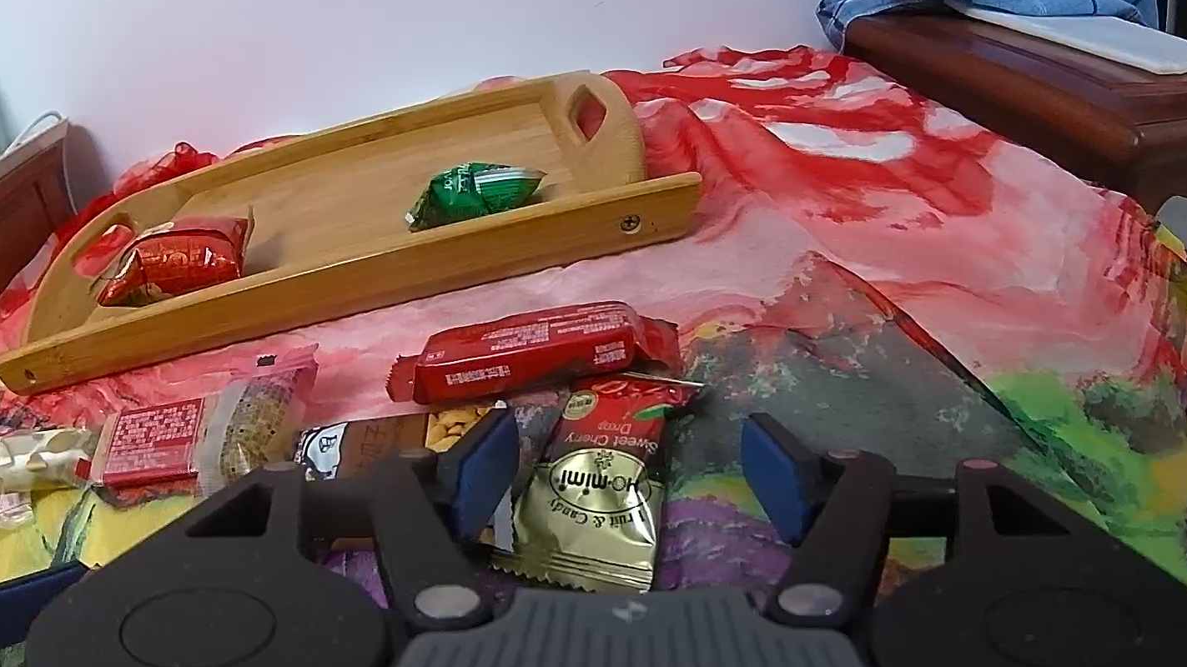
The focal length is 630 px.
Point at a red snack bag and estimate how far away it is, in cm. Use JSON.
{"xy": [502, 357], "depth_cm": 18.3}
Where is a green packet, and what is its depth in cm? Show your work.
Position in the image: (470, 191)
Endpoints: (416, 202), (544, 174)
Apparent size = √((544 − 416)² + (202 − 174)²) = 131 px
Physical size ≈ 5.9 cm
Depth = focal length × physical size / apparent size = 630 × 5.9 / 131 = 28.4 cm
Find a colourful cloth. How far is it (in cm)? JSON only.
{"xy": [863, 225], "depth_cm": 26.1}
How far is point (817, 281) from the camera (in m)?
0.209
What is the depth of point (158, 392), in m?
0.207
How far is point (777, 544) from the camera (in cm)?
14.2
